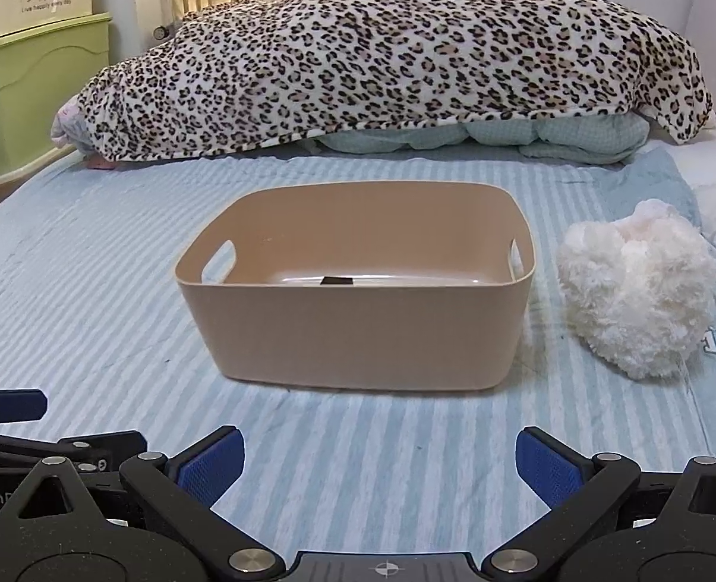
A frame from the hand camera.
Input: How far does the camera sit from the surface at (570,107) in centimeters?
Output: about 70.1 cm
Input: How far does the camera sit from the surface at (473,333) in centimeters?
Output: about 31.2 cm
Input: How far does the camera sit from the surface at (415,291) in centimeters?
Output: about 29.3 cm
Input: How far does the camera sit from the surface at (211,494) in centimeters?
Output: about 10.3 cm
Input: How far does the camera sit from the surface at (377,387) in centimeters?
Output: about 35.7 cm
Input: How far does the camera sit from the surface at (690,118) in centimeters?
Output: about 65.5 cm
Input: Camera distance of the surface at (558,174) in centimeters?
Output: about 73.0 cm
Input: how far the surface at (377,387) from the surface at (558,174)
In centimeters, please.
Output: about 58.7 cm
